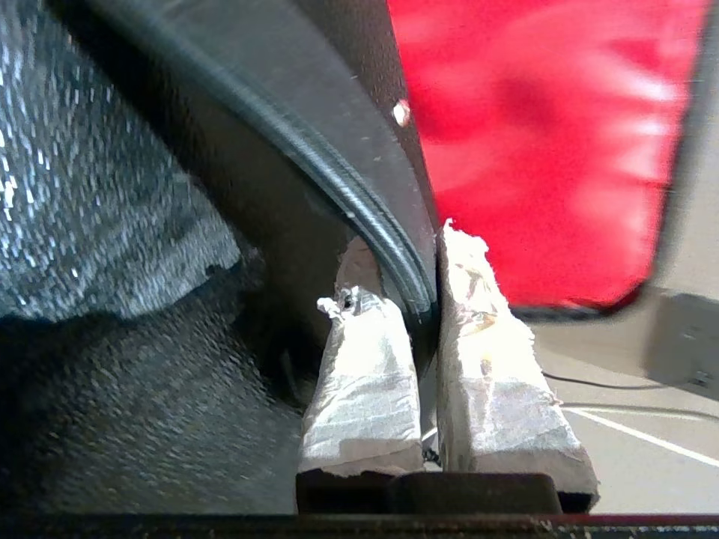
In this picture, how far from the camera is the surface at [450, 34]? Round it. 23 centimetres
How long would a straight line from the surface at [421, 84] to the surface at [436, 119] be? Round it. 2 centimetres
Checking: how far is the surface at [436, 119] from my camera right now? Round it. 26 centimetres
How far do you reckon the surface at [711, 207] is from the surface at [682, 314]? Round it. 13 centimetres
How far away does the surface at [681, 326] sit from the point where this was shot? Round it. 40 centimetres
please estimate depth for the surface at [444, 23]
Round it. 23 centimetres
Where along the depth axis is the surface at [421, 84], counting from the camera? Round it. 24 centimetres
